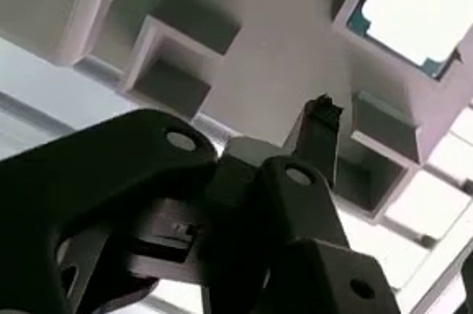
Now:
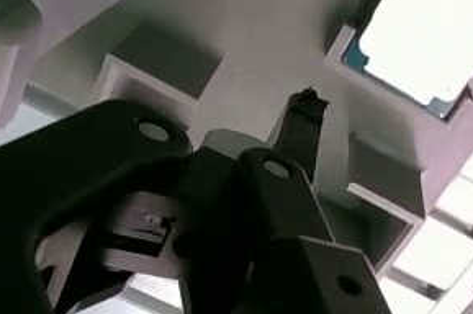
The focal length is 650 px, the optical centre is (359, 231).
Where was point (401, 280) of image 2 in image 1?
[398, 231]
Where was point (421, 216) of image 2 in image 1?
[415, 163]
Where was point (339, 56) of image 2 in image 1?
[344, 21]
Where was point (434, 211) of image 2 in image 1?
[428, 167]
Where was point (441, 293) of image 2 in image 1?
[434, 242]
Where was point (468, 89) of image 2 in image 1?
[457, 51]
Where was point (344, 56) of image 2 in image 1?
[349, 21]
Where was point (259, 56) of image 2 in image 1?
[274, 23]
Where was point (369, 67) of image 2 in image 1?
[370, 31]
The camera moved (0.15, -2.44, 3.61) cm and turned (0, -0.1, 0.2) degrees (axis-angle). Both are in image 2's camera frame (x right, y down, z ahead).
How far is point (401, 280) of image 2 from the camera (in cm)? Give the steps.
Match in image 1: (398, 231)
Lens distortion: small
Without the rotation = (398, 231) rotated by (0, 0.1, -0.2) degrees = (399, 231)
Parallax in y = 231 - 280 = -49 px
Pixels from centre = 231 - 231 = 0 px
Depth = (focal length * move down - pixels from centre * move ahead) / parallax = (650 * (-2.44) - 0 * 3.61) / (-49) = (-1586 - 0) / (-49) = -1586 / (-49) = 32.4 cm
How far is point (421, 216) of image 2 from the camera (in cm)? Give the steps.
Match in image 1: (415, 163)
Lens distortion: small
Without the rotation = (415, 163) rotated by (0, 0.1, -0.2) degrees = (416, 163)
Parallax in y = 163 - 216 = -53 px
Pixels from centre = 163 - 231 = -68 px
Depth = (focal length * move down - pixels from centre * move ahead) / parallax = (650 * (-2.44) - (-68) * 3.61) / (-53) = (-1586 - (-245.48)) / (-53) = -1340.52 / (-53) = 25.3 cm
